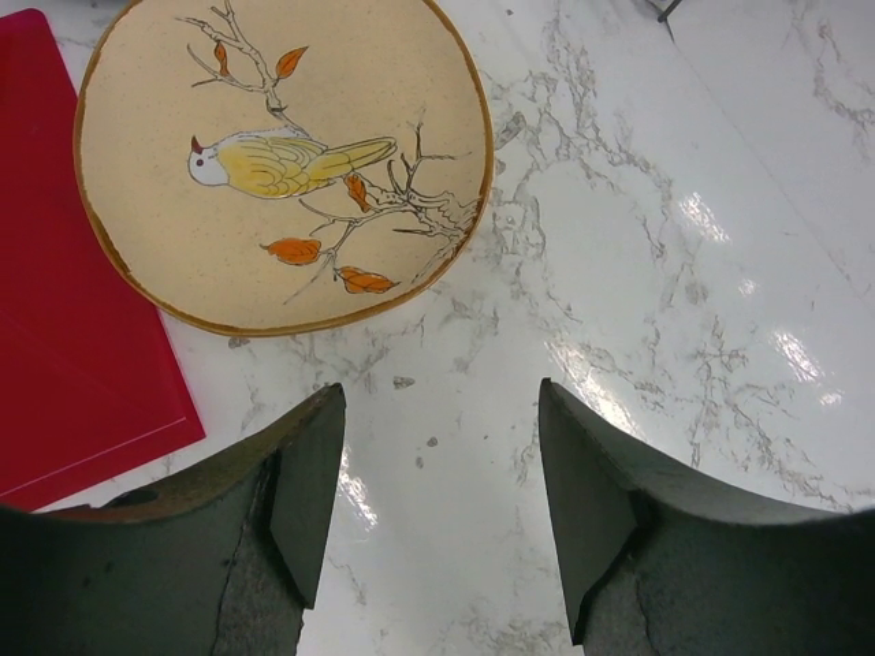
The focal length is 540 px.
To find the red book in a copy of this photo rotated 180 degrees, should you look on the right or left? right
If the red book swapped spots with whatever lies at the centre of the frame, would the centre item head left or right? left
